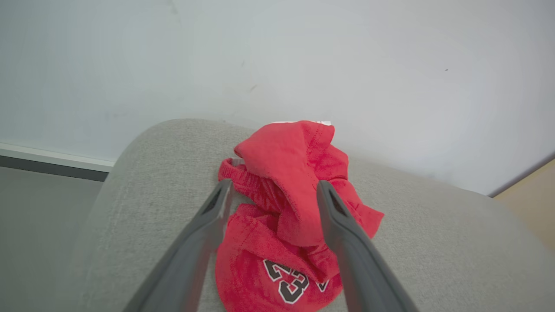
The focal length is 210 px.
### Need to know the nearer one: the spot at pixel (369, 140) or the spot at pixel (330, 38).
spot at pixel (330, 38)

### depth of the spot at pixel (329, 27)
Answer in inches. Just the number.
13.2

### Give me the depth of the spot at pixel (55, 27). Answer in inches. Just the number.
11.2

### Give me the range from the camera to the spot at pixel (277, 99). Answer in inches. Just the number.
16.2

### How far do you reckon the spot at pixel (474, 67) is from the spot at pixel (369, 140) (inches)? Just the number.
9.7

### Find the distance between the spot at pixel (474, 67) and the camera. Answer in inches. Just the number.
15.9

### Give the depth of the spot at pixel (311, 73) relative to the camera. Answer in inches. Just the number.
15.2

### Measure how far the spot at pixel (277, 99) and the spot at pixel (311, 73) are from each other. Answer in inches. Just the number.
3.1

